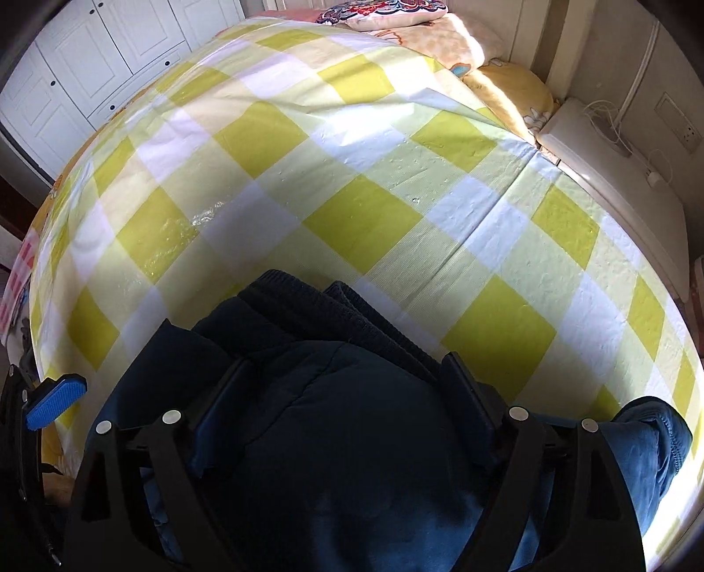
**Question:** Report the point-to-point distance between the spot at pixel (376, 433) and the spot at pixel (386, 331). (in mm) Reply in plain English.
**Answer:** About 54 mm apart.

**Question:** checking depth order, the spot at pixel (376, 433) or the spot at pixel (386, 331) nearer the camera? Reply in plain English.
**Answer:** the spot at pixel (376, 433)

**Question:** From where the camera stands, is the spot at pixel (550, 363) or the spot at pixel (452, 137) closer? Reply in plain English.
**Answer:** The closer one is the spot at pixel (550, 363).

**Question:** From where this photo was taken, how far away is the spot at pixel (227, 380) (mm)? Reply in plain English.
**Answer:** It's roughly 89 mm from the lens.

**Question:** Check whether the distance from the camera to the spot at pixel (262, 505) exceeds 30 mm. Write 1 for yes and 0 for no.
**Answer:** 1

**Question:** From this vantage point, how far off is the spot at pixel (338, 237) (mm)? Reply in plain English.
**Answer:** 163 mm, roughly.

